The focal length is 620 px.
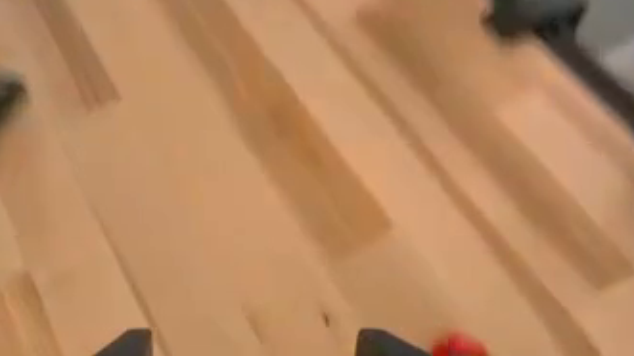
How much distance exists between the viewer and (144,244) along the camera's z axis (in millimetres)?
312

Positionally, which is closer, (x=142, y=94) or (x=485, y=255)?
(x=485, y=255)

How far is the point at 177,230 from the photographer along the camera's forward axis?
31.7cm

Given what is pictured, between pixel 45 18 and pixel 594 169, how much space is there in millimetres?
338

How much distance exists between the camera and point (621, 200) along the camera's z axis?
0.344 meters

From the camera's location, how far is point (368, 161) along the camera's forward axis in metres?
0.348

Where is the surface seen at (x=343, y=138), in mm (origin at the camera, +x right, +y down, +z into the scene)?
(13, -21, 355)

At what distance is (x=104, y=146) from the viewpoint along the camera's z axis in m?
0.343

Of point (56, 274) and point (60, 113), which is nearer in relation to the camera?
point (56, 274)

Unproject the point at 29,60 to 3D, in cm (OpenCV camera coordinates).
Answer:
(-18.0, -7.5, 37.4)

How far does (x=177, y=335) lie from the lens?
286 mm

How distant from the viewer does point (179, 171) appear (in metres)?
0.337

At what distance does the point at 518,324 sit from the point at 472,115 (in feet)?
0.401

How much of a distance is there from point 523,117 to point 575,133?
2.7cm

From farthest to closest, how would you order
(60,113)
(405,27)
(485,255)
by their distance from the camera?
(405,27) > (60,113) > (485,255)

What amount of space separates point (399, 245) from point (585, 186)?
10.3 cm

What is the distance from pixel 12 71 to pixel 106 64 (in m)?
0.060

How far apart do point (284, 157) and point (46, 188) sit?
133mm

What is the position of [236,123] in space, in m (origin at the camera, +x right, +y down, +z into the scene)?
(-0.047, -0.031, 0.357)

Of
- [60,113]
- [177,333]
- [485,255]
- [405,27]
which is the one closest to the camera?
[177,333]

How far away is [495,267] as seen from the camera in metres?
0.318

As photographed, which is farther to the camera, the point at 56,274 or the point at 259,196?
the point at 259,196

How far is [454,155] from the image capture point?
0.353 metres
